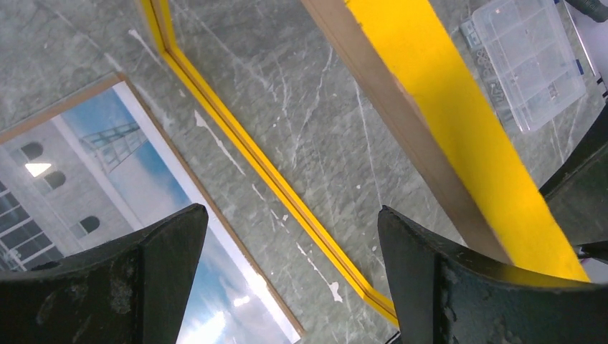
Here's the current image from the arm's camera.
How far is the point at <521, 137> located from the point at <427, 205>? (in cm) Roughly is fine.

It's about 21 cm.

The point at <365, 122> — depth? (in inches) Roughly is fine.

Estimated at 17 in.

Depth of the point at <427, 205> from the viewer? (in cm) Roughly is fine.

I'd say 47 cm.

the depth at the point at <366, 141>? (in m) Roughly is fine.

The camera is 0.44 m from the point at <366, 141>.

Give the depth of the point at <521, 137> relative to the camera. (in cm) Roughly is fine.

Its depth is about 51 cm.

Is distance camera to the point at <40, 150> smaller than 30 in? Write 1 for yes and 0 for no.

1

